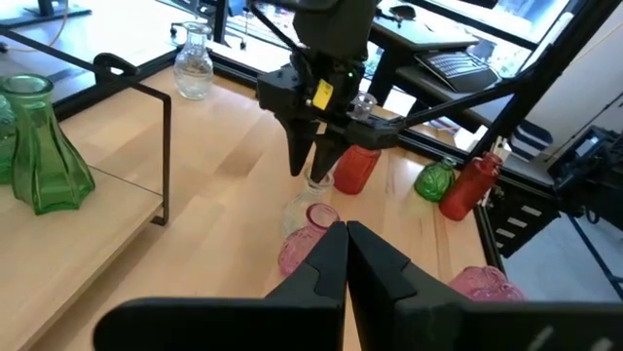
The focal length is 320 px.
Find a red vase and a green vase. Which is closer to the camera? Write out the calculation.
Red vase: pixel (477, 179), depth ≈ 53.9 cm
Green vase: pixel (53, 183), depth ≈ 30.3 cm
Comparison: 30.3 < 53.9
Closer to the camera: green vase
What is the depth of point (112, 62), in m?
0.584
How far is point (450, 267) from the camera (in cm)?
49.6
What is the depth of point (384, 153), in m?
0.703
